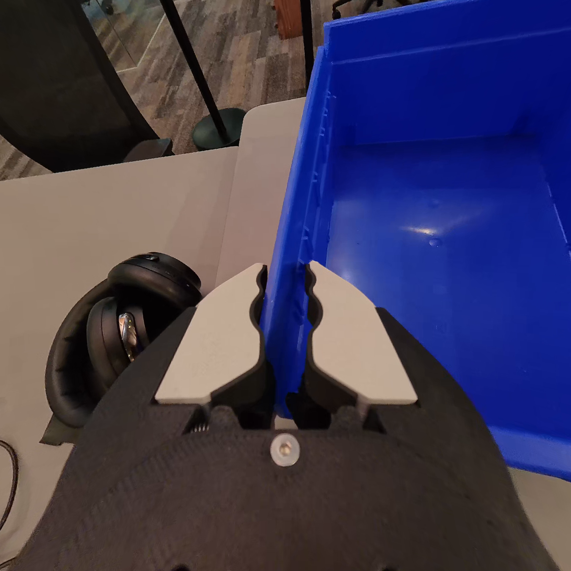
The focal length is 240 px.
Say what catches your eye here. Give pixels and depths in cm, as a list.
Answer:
- pale table [123, 216]: 37.0 cm

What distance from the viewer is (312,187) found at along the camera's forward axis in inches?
6.47

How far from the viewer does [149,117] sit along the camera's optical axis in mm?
1795

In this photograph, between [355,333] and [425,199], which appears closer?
[355,333]

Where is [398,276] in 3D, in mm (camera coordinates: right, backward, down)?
(96, -204, -8)

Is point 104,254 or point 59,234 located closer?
point 104,254

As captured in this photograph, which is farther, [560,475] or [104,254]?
[104,254]

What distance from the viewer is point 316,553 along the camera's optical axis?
0.04 meters

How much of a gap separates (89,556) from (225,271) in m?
0.21

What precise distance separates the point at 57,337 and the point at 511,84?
49.3 cm

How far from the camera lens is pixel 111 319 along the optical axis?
0.21m

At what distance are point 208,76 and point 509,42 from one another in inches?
93.53

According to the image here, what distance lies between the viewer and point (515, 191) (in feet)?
0.70

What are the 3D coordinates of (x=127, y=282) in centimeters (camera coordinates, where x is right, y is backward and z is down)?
(-14.7, -22.2, -0.3)

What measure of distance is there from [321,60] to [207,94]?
143.9 centimetres

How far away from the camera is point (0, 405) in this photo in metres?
0.27

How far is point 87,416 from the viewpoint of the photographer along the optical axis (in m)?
0.22

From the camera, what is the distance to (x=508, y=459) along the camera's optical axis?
9.4 centimetres
